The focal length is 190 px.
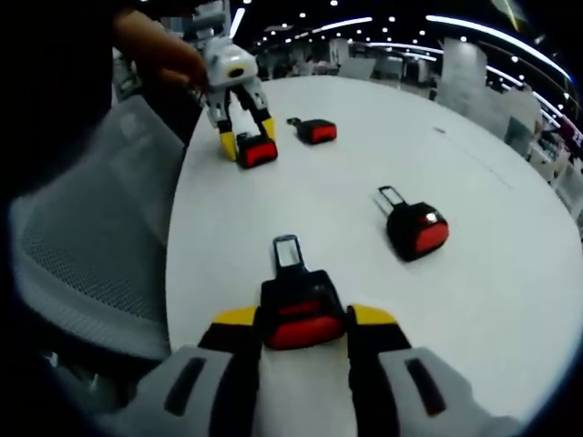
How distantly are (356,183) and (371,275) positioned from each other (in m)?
0.12

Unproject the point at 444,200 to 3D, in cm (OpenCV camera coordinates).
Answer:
(18.3, -2.9, 18.9)

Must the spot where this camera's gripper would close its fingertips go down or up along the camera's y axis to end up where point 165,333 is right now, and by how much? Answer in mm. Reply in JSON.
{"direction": "down", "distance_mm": 33}

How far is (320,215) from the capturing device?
0.610 ft

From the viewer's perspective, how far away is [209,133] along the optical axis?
0.41 m

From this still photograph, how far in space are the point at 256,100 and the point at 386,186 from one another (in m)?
0.24

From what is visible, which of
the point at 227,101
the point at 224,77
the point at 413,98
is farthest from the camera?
the point at 413,98

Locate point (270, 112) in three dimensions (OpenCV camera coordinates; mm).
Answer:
(-79, -310, 468)

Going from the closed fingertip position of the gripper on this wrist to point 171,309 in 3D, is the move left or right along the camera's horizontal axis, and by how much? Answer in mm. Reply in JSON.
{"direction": "left", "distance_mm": 111}

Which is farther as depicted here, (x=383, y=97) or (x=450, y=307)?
(x=383, y=97)

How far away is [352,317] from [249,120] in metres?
0.49

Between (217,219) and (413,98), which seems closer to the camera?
(217,219)

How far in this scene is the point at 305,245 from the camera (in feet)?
0.54

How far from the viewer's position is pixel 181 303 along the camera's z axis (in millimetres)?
129

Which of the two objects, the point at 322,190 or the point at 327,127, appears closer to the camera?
the point at 322,190

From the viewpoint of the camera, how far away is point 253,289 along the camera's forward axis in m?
0.14

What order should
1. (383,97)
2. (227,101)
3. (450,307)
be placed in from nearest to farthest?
1. (450,307)
2. (227,101)
3. (383,97)

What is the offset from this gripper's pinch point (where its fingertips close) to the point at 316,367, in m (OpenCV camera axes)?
(0.007, 0.029, -0.028)

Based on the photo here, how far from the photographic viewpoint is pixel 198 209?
20.8 cm

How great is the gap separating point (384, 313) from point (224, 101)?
0.33 m

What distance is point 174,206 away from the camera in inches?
8.59

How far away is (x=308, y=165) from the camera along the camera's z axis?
250 mm

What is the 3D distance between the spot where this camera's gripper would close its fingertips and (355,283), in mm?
44

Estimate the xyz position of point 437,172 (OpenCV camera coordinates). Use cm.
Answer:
(21.2, -7.8, 23.1)

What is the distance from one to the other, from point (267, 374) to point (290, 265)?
82mm

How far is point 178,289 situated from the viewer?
5.43 inches

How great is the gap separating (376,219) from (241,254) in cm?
13.0
